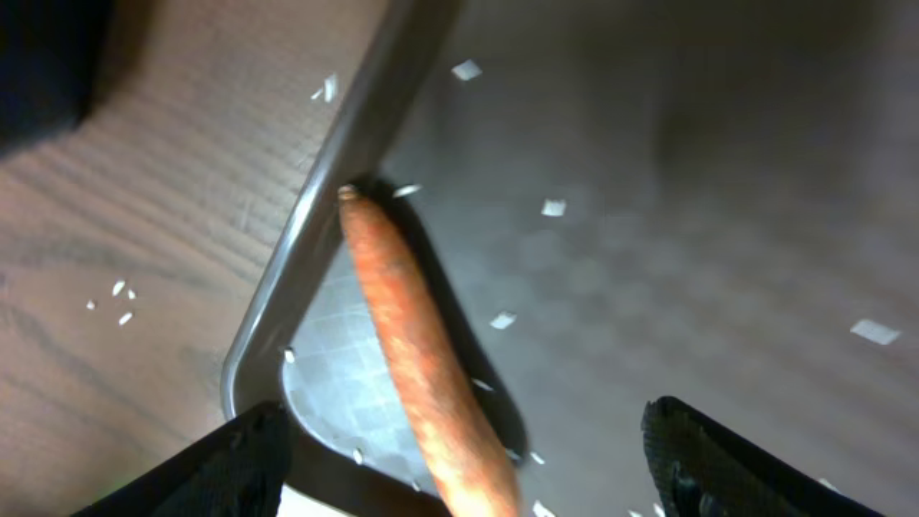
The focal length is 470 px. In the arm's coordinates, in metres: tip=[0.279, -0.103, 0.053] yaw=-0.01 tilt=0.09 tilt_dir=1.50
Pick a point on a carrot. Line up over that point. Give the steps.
Carrot: pixel (470, 467)
Going straight down, the gripper lands at: (459, 295)
Offset right in the image ≈ 0.003 m
Offset up in the image ≈ -0.050 m
Image right, in the arm's axes = (cos(yaw), sin(yaw)) = (cos(-0.01), sin(-0.01)) = (1.000, -0.010)
Image up, in the arm's axes = (-sin(yaw), cos(yaw)) = (0.010, 1.000)
Move = offset right * image right + offset up * image up = 0.003 * (1.000, -0.010) + (-0.050) * (0.010, 1.000) = (0.003, -0.050) m
Target = tip + move = (0.279, -0.103) + (0.003, -0.050) = (0.282, -0.153) m
Distance to move = sqrt(0.003^2 + (-0.050)^2) = 0.050 m
Lined up already (within 0.02 m)? 0.050 >= 0.02, so no
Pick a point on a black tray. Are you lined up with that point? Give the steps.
Black tray: pixel (668, 114)
Going straight down, the gripper lands at: (459, 295)
Offset right in the image ≈ 0.058 m
Offset up in the image ≈ 0.058 m
Image right, in the arm's axes = (cos(yaw), sin(yaw)) = (cos(-0.01), sin(-0.01)) = (1.000, -0.010)
Image up, in the arm's axes = (-sin(yaw), cos(yaw)) = (0.010, 1.000)
Move = offset right * image right + offset up * image up = 0.058 * (1.000, -0.010) + 0.058 * (0.010, 1.000) = (0.059, 0.057) m
Target = tip + move = (0.279, -0.103) + (0.059, 0.057) = (0.338, -0.046) m
Distance to move = sqrt(0.059^2 + 0.057^2) = 0.082 m
Lined up (within 0.02 m)? 0.082 >= 0.02, so no
